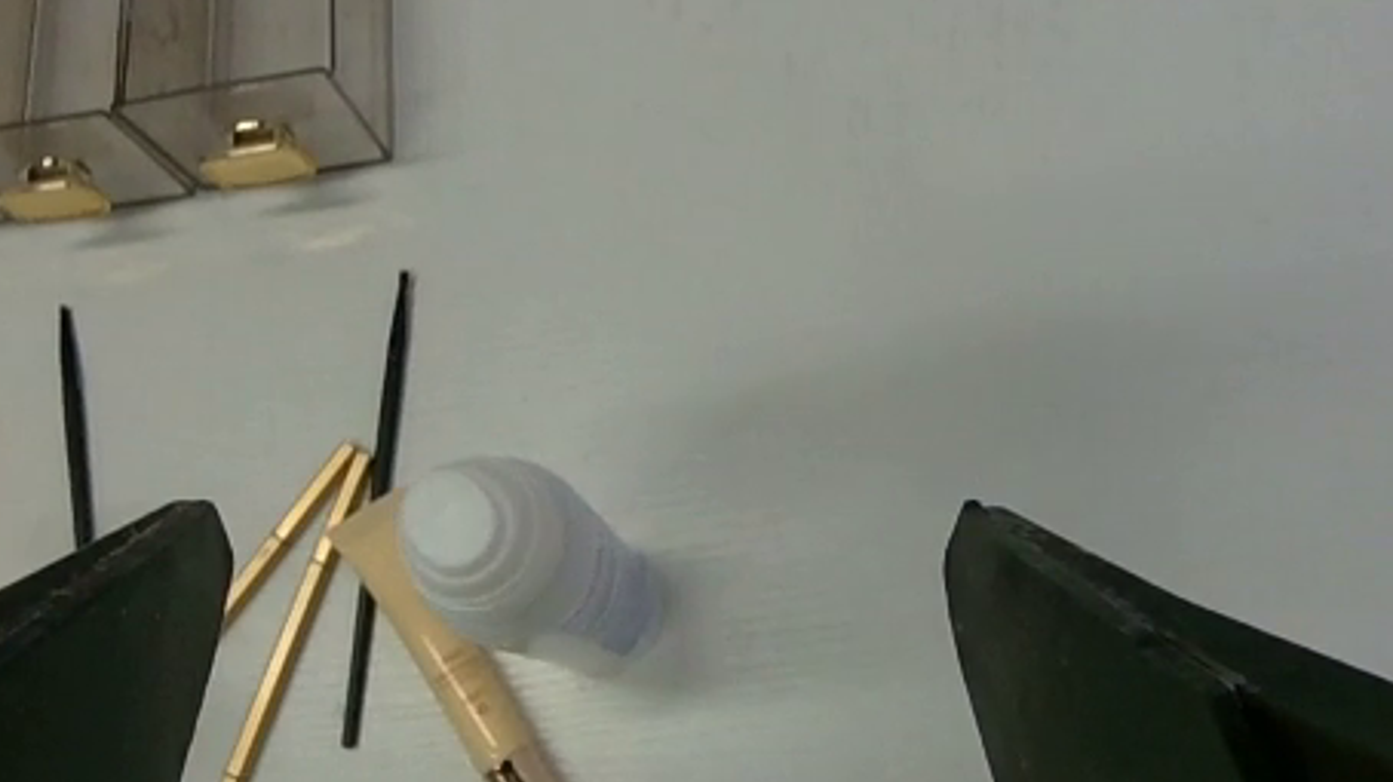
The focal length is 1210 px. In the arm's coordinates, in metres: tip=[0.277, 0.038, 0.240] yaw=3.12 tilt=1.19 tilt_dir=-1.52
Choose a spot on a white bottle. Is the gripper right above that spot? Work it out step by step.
White bottle: pixel (510, 556)
Going straight down, the gripper lands at: (739, 672)
Error right in the picture ~ -0.033 m
Error up in the picture ~ 0.013 m
Picture right, in the arm's axes = (cos(yaw), sin(yaw)) = (cos(3.12), sin(3.12)) = (-1.000, 0.022)
Picture up, in the arm's axes = (-sin(yaw), cos(yaw)) = (-0.022, -1.000)
Move = error right * picture right + error up * picture up = -0.033 * (-1.000, 0.022) + 0.013 * (-0.022, -1.000) = (0.033, -0.014) m
Goal = tip + move = (0.277, 0.038) + (0.033, -0.014) = (0.310, 0.024) m
Distance to move = sqrt(0.033**2 + (-0.014)**2) = 0.036 m
Lined up (within 0.02 m)? 0.036 >= 0.02, so no
